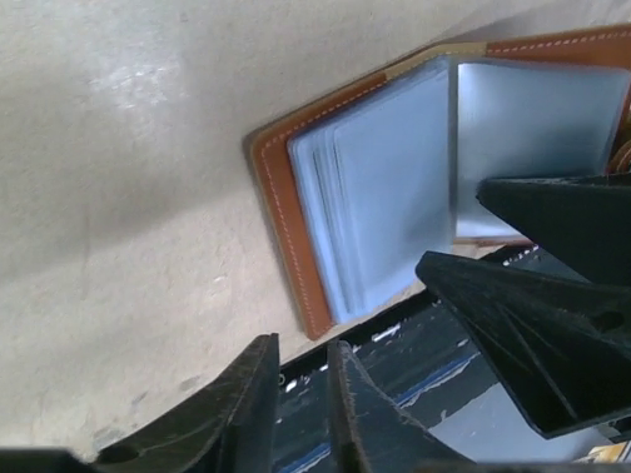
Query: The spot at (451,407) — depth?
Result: around 35.1 cm
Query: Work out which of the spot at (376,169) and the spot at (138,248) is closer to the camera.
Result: the spot at (138,248)
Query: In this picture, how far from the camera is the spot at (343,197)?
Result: around 19.8 cm
